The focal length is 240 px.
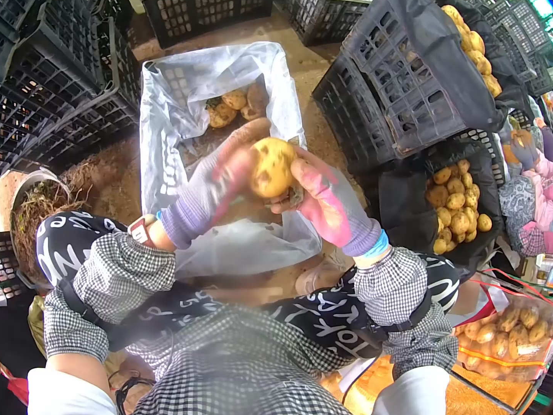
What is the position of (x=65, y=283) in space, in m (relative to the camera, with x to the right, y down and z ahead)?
(-0.265, 0.100, 0.198)

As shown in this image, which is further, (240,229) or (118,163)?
(118,163)

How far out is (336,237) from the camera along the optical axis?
0.284 metres

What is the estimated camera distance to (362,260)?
28.3 cm

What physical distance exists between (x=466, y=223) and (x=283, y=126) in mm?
690

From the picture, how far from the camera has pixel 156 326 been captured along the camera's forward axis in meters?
0.340

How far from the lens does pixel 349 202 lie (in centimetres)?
26.6

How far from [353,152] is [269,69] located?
1.268ft

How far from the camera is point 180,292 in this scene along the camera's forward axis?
41.4 cm

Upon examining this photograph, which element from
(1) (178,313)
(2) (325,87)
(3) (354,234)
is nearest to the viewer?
(3) (354,234)

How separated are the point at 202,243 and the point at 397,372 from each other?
1.551ft

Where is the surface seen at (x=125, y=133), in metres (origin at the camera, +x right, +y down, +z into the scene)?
(-0.512, -0.259, 0.664)

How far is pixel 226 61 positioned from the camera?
0.495m

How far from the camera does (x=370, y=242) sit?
0.880 feet

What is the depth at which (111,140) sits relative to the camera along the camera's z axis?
653 mm

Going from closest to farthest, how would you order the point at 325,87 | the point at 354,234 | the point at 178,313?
the point at 354,234
the point at 178,313
the point at 325,87

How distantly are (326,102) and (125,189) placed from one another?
0.753m

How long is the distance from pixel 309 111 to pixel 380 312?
0.728m

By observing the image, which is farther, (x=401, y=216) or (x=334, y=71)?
(x=334, y=71)

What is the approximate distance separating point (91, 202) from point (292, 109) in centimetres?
75.1

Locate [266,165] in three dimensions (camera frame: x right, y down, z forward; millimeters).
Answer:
(-9, -43, 237)

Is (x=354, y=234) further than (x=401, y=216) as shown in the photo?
No

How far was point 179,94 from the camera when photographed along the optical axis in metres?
0.608
